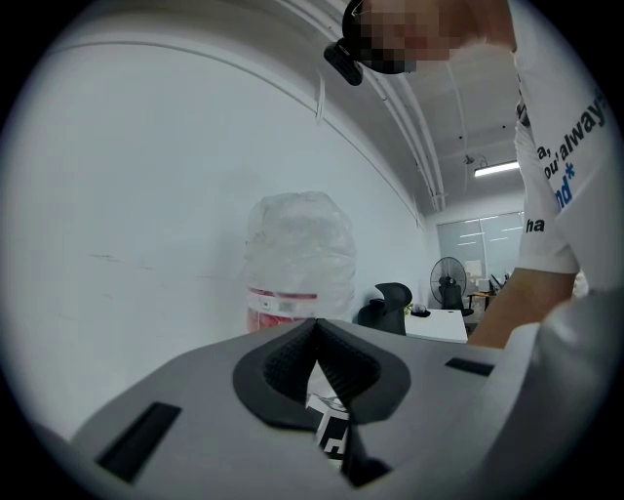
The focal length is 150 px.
How far from the camera would you say the point at 354,115 is?
A. 117.4 centimetres
B. 53.7 centimetres
C. 24.5 centimetres
Answer:
A
Camera-to-point at 427,231 range?
A. 317.1 centimetres
B. 148.6 centimetres
C. 69.7 centimetres
D. 676.4 centimetres
Answer:
A
Camera distance of the point at 281,267?
A. 40.2 centimetres
B. 13.3 centimetres
C. 23.2 centimetres
Answer:
C
What is the direct line distance between the point at 352,337 and the point at 309,215?
A. 2.4 centimetres
B. 19.2 centimetres
C. 4.8 centimetres
D. 9.6 centimetres
Answer:
B
Tell me which of the point at 391,218 and the point at 341,317 sits nearer to the lens.
A. the point at 391,218
B. the point at 341,317
Answer:
B
How far do you reckon the point at 341,317 is from the point at 427,231?
A. 412.0 centimetres
B. 627.4 centimetres
Answer:
A
The point at 352,337 — depth?
A. 3.1 centimetres
B. 2.0 centimetres
C. 7.8 centimetres
D. 4.9 centimetres
Answer:
C
